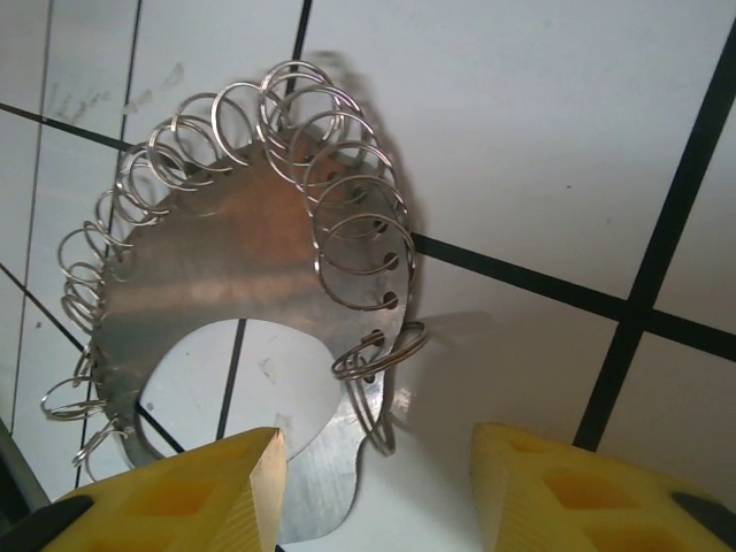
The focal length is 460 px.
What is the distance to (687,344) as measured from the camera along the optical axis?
73 millimetres

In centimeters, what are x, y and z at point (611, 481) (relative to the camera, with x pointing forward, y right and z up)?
(6.8, 3.7, -3.0)

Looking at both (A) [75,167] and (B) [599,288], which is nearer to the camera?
(B) [599,288]

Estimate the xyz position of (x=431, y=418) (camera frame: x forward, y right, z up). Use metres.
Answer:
(0.101, 0.014, -0.031)

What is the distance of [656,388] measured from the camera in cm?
7.5

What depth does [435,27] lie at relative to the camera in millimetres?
99

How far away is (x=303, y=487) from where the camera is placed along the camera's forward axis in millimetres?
126

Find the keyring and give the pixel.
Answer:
(230, 254)

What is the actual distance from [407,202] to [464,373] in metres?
0.040

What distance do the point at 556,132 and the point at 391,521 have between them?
93 millimetres

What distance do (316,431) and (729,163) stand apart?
0.346 ft

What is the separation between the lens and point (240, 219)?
140 millimetres

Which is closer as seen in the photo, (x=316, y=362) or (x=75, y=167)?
(x=316, y=362)

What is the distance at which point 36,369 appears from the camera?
10.21 inches

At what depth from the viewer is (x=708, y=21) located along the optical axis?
0.070 meters

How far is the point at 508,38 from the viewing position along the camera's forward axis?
0.089 metres

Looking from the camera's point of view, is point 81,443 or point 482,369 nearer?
point 482,369

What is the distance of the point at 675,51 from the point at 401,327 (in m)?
0.072
